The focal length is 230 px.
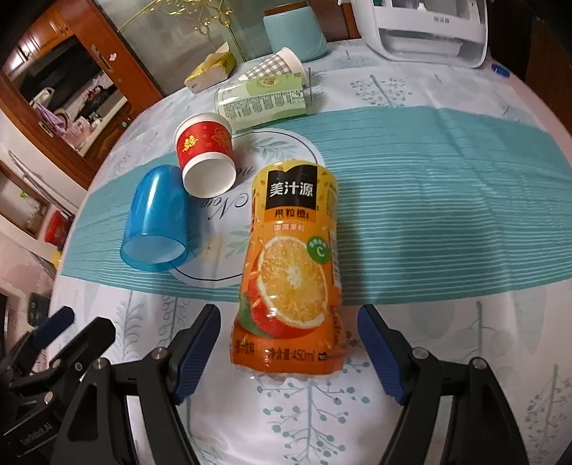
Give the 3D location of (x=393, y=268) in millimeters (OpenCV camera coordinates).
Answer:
(76, 25, 146)

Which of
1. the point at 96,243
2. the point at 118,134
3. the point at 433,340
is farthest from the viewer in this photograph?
the point at 118,134

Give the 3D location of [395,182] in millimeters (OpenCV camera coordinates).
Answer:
(94, -45, 178)

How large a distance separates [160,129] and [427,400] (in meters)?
0.56

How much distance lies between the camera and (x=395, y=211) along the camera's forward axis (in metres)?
0.17

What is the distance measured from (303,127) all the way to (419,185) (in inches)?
5.87

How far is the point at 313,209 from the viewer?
0.414ft

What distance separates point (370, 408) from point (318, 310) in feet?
0.28

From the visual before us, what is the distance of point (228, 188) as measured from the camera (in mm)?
233

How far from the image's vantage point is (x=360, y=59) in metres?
0.32

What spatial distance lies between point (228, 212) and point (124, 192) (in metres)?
0.27

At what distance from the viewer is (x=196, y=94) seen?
1.468 ft

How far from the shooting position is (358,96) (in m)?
0.25

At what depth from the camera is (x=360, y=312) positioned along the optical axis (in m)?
0.11

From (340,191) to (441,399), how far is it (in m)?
0.18

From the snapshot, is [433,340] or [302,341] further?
[433,340]

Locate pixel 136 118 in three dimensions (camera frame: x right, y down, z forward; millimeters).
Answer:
(-513, -400, 582)

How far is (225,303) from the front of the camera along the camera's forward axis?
0.567 feet

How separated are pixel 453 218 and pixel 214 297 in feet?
0.69

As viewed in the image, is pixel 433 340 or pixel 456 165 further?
pixel 456 165

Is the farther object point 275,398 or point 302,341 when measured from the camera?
point 275,398

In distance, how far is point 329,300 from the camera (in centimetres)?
10.5

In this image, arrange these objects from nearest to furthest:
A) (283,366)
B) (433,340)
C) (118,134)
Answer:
(283,366)
(433,340)
(118,134)
